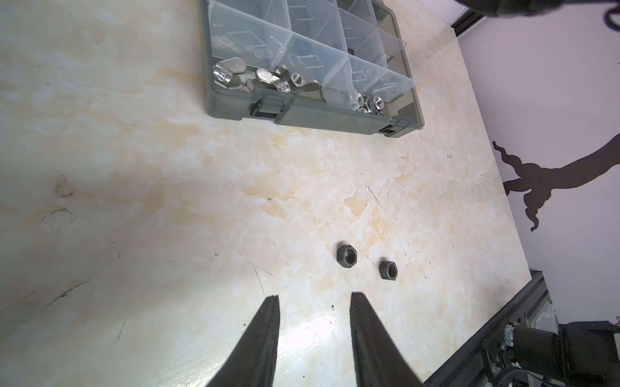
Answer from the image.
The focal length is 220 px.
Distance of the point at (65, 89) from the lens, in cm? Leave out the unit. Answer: 15.5
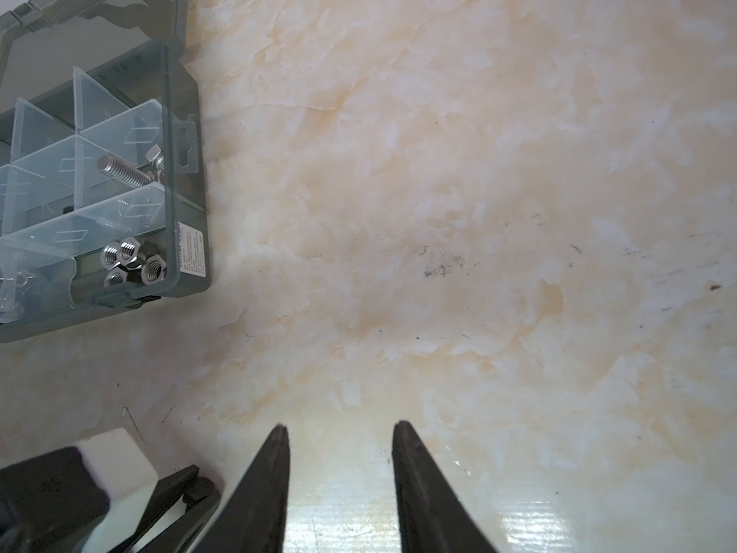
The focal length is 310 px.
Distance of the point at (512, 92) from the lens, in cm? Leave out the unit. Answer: 22.3
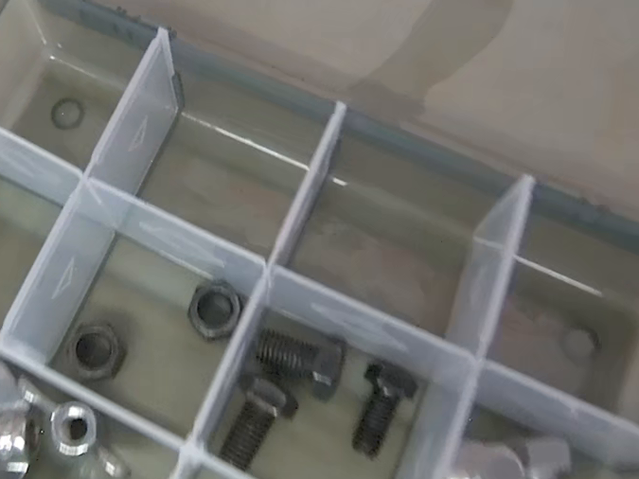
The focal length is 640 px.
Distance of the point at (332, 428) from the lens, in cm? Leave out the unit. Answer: 25.4
